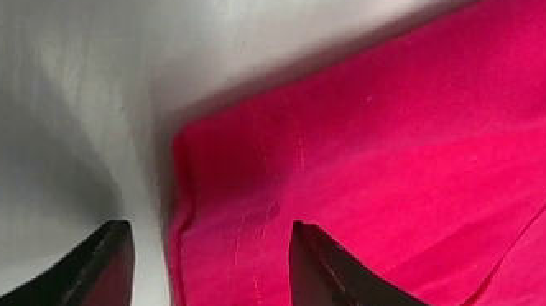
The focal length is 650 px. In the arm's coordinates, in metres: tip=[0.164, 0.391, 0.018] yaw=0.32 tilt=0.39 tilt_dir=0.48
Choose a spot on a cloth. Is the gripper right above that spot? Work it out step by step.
Cloth: at (527, 158)
Where the gripper would land: (203, 224)
Gap right in the picture ≈ 0.102 m
Gap up in the picture ≈ -0.021 m (measured in the arm's xy plane; from this camera angle, the point appears above the landing spot)
Picture right, in the arm's axes = (cos(yaw), sin(yaw)) = (cos(0.32), sin(0.32)) = (0.949, 0.315)
Picture up, in the arm's axes = (-sin(yaw), cos(yaw)) = (-0.315, 0.949)
Move = gap right × picture right + gap up × picture up = 0.102 × (0.949, 0.315) + (-0.021) × (-0.315, 0.949) = (0.103, 0.012) m
Goal = tip + move = (0.164, 0.391) + (0.103, 0.012) = (0.267, 0.403) m
Distance to move = √(0.103² + 0.012²) = 0.104 m
Lined up (within 0.02 m)? 0.104 ≥ 0.02, so no
